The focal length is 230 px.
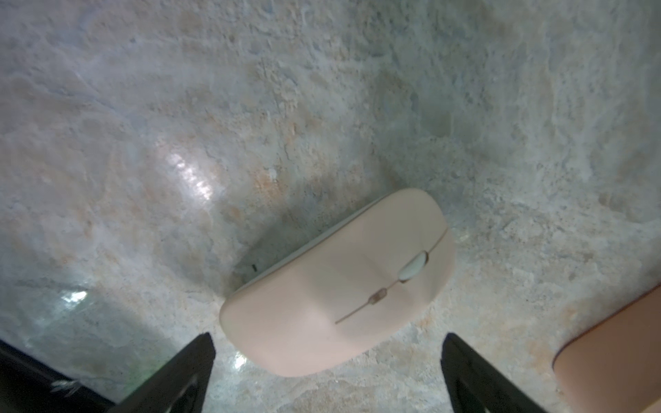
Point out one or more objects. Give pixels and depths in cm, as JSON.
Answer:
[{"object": "pastel pink oval wireless mouse", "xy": [340, 286], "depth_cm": 9.5}, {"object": "grey marbled tabletop", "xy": [143, 125], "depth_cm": 8.5}]

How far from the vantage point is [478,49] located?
92mm

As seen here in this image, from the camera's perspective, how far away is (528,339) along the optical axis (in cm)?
15.5

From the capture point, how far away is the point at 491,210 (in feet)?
0.385

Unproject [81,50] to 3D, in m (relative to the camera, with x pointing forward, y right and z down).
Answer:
(0.075, -0.080, -0.049)

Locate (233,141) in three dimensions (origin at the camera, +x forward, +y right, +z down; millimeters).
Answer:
(91, -36, -25)

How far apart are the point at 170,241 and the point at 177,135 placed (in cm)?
4.3

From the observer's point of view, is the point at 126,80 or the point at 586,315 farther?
the point at 586,315

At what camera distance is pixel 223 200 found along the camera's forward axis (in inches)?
3.85

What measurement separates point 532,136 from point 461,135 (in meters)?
0.036

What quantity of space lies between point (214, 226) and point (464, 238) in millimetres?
123

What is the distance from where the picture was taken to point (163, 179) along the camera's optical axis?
0.302 ft

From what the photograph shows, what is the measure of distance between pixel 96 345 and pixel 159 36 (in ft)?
0.442

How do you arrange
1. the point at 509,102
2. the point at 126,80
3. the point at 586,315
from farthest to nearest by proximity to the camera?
the point at 586,315, the point at 509,102, the point at 126,80

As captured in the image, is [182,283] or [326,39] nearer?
[326,39]

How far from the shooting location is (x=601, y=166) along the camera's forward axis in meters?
0.117

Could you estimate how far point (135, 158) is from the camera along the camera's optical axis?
0.088 m

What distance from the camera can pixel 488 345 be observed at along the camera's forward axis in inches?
5.98
